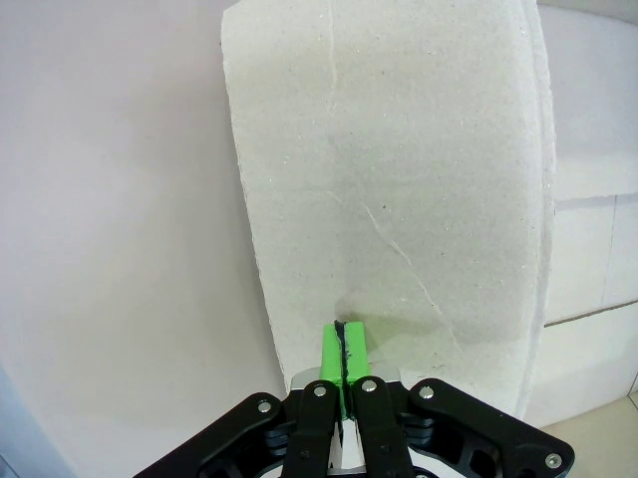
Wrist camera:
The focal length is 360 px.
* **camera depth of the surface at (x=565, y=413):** 0.266m.
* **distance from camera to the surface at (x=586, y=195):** 0.196m.
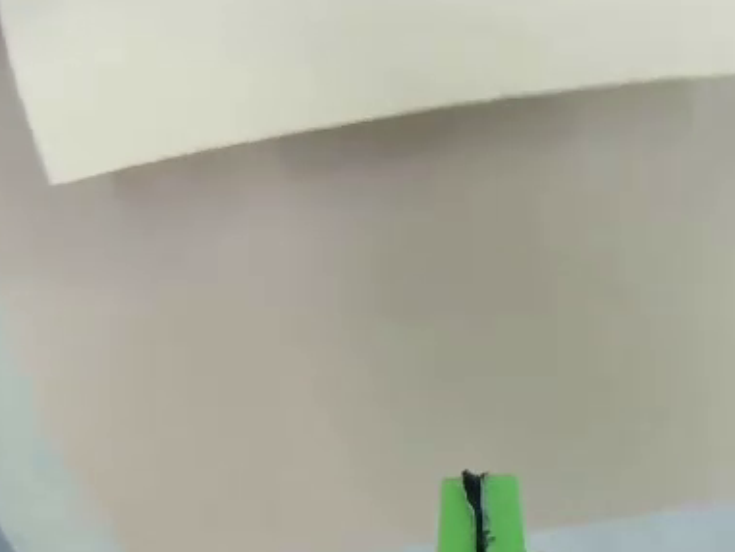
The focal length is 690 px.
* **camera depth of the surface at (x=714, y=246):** 0.413m.
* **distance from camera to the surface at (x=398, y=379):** 0.467m.
